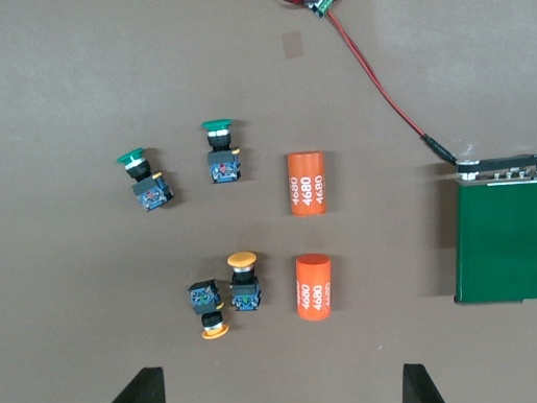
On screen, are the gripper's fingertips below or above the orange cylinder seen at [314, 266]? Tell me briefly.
The gripper's fingertips appear below the orange cylinder seen at [314, 266] in the photo.
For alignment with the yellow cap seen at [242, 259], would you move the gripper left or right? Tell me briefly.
Left, judging by the image.
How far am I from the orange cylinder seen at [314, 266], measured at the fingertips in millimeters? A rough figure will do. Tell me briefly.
That's about 364 millimetres.
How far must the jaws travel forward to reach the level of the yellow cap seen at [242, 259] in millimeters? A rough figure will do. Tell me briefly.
384 millimetres.
